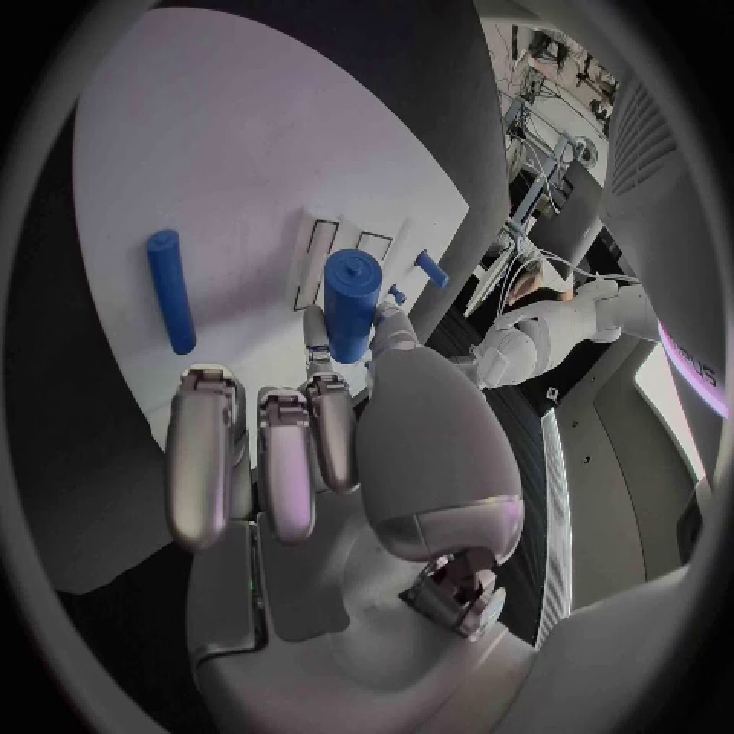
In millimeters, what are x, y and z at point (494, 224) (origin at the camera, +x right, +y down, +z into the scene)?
(345, -296, 422)

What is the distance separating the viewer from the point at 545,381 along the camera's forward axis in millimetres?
2191

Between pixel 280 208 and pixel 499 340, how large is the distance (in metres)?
0.371

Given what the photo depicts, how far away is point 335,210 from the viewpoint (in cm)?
11.8

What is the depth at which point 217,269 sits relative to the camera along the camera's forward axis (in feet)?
0.286

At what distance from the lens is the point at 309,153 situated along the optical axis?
0.267ft

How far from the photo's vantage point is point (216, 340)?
0.370 feet

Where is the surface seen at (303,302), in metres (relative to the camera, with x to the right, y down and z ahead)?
(-0.040, -0.036, 0.138)

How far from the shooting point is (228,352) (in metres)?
0.126

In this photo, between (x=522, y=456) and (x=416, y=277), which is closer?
(x=416, y=277)

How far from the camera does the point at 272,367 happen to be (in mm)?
177

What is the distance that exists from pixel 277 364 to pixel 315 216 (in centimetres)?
11.4

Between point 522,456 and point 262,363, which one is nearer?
point 262,363

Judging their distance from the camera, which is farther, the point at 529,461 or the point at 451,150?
the point at 529,461

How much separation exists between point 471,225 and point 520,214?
102.6 cm

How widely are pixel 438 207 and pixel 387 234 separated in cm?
8.2

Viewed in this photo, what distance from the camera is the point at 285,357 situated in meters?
0.181

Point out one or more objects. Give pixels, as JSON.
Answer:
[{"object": "blue cylinder", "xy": [350, 303]}]
